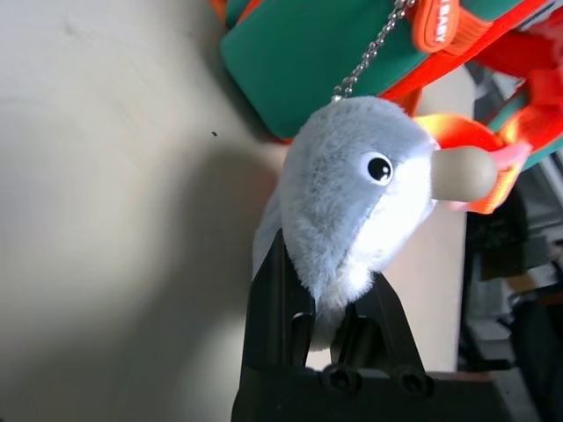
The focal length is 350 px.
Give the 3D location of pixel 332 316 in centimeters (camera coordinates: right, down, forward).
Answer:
(1.3, 2.7, 9.0)

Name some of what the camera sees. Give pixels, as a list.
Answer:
- plush dolphin (351, 207)

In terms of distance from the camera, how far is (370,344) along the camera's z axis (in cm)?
8.8

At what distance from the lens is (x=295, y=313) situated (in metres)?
0.082

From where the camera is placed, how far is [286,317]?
0.081m

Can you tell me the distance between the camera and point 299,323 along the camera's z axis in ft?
0.276

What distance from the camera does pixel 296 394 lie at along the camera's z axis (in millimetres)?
59

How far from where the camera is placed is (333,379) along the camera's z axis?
6.3 cm

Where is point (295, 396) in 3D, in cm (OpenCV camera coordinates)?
(0.2, 3.1, 5.8)

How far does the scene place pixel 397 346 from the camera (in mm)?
80

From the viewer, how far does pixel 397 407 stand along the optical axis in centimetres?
5.8
